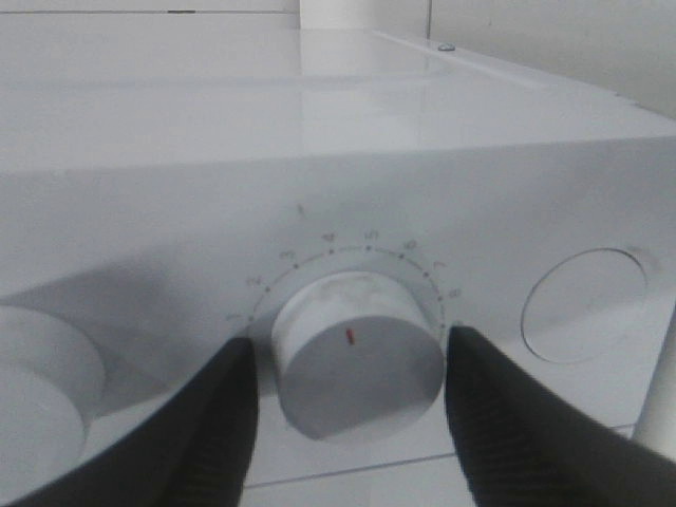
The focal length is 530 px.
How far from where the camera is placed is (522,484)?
0.07 metres

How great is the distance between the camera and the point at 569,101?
16.0 cm

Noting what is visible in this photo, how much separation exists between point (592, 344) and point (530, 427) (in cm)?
7.5

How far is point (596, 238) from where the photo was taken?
5.09 inches

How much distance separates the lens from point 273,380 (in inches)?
4.99

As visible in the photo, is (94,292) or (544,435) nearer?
(544,435)

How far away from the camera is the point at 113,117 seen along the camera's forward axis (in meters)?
0.13

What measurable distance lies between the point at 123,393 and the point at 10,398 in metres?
0.03

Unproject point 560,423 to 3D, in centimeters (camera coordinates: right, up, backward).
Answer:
(3.3, -2.8, -8.0)

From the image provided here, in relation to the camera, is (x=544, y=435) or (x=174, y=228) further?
(x=174, y=228)

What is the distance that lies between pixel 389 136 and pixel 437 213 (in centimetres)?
2.1

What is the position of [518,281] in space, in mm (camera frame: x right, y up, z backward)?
(44, -11, -130)

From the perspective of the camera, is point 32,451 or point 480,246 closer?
point 32,451

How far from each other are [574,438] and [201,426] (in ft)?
0.18

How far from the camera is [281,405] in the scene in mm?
110

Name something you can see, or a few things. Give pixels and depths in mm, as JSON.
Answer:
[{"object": "markings", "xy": [370, 247], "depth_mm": 118}]

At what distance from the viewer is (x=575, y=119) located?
13.9cm

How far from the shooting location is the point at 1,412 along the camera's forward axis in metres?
0.10
